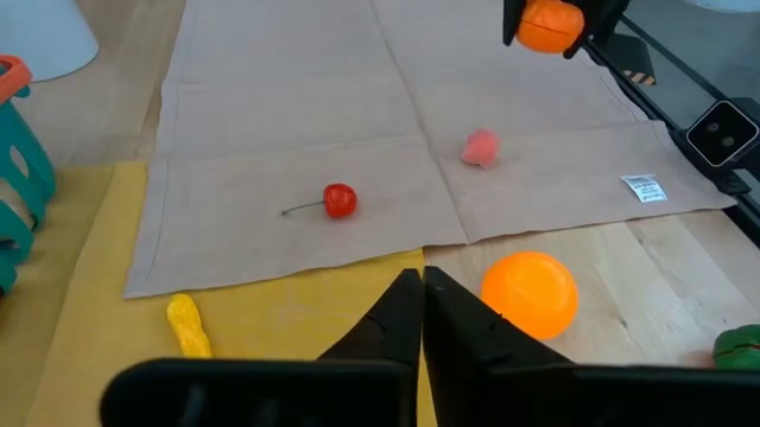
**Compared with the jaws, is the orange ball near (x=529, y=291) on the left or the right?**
Right.

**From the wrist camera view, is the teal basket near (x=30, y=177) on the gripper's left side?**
Yes.

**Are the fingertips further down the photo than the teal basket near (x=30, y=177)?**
Yes.

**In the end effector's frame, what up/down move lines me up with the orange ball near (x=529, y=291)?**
5.4 centimetres down.

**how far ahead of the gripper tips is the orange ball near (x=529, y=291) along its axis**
8.6 centimetres.

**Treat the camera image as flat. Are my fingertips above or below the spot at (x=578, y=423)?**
Above.

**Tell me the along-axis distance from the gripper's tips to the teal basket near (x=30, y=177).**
14.3 centimetres.

